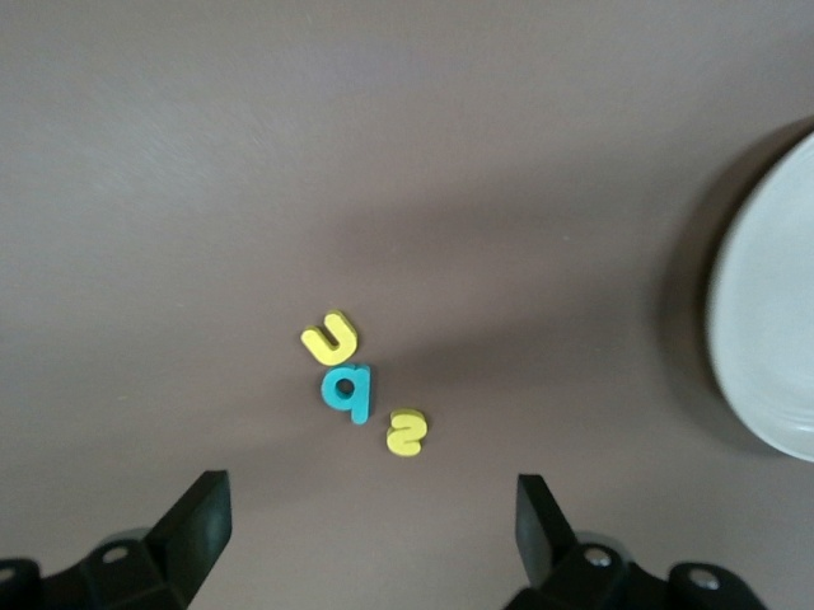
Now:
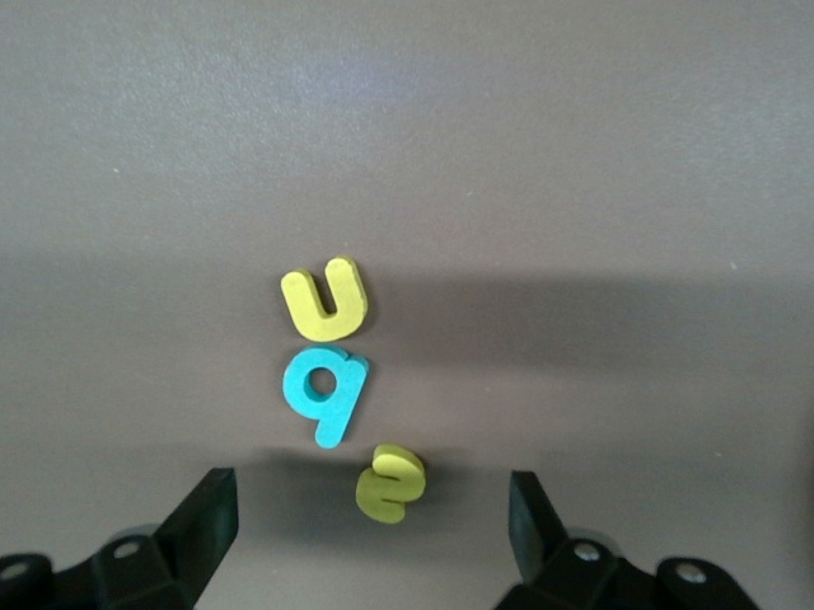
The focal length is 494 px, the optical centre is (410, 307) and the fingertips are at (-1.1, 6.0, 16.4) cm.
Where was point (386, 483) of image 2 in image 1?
[403, 431]
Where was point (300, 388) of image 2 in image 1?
[334, 395]
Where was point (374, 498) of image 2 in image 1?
[398, 442]
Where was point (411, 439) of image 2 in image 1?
[411, 402]
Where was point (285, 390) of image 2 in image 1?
[325, 399]
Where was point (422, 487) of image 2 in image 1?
[426, 427]
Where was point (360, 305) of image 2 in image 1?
[352, 336]
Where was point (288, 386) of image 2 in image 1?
[326, 396]
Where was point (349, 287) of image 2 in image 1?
[342, 328]
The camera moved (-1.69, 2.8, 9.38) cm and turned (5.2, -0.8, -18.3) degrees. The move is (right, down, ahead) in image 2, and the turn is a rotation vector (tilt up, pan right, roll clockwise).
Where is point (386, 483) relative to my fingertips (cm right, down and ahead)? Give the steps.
Match in image 1: (403, 431)
Lens distortion: small
With the camera's turn undone = (403, 431) rotated by (-5.2, 0.8, 18.3) degrees = (363, 471)
Parallax in x = 363 - 386 = -23 px
Pixels from centre = 363 - 410 = -47 px
Depth = (focal length · move right - pixels from centre · move ahead) / parallax = (494 · (-1.69) - (-47) · 9.38) / (-23) = (-834.86 - (-440.86)) / (-23) = -394 / (-23) = 17.1 cm
Right of the camera = (x - centre x) · depth / focal length = (386 - 410) · 17.1 / 494 = -0.8 cm
Down from the camera = (y - centre y) · depth / focal length = (483 - 307) · 17.1 / 494 = 6.1 cm
From the fingertips = (right, down, depth) - fingertips = (-0.8, 6.1, 17.1) - (-1.1, 6.0, 16.4) = (0.3, 0.1, 0.7) cm
Between the fingers? maybe
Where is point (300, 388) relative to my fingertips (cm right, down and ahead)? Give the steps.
Match in image 1: (334, 395)
Lens distortion: small
With the camera's turn undone = (334, 395) rotated by (-5.2, 0.8, 18.3) degrees = (308, 413)
Parallax in y = 413 - 388 = 25 px
Pixels from centre = 413 - 307 = 106 px
Depth = (focal length · move down - pixels from centre · move ahead) / parallax = (494 · 2.8 - 106 · 9.38) / 25 = (1383.2 - 994.28) / 25 = 388.92 / 25 = 15.6 cm
Right of the camera = (x - centre x) · depth / focal length = (300 - 410) · 15.6 / 494 = -3.5 cm
Down from the camera = (y - centre y) · depth / focal length = (388 - 307) · 15.6 / 494 = 2.6 cm
From the fingertips = (right, down, depth) - fingertips = (-3.5, 2.6, 15.6) - (-1.1, 6.0, 16.4) = (-2.4, -3.4, -0.8) cm
Between the fingers? no
